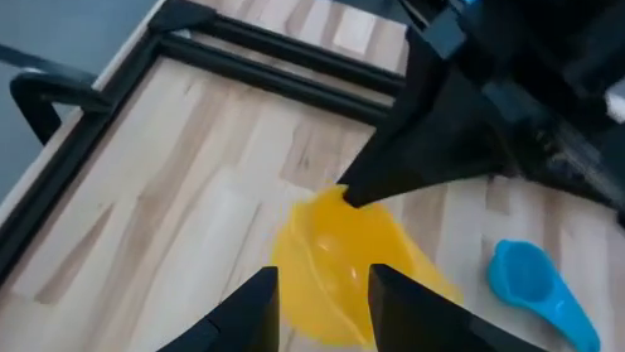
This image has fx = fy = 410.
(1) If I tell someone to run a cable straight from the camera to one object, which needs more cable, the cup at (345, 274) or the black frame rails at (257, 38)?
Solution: The black frame rails
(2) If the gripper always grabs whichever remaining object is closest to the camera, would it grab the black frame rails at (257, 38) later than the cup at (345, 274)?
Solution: Yes
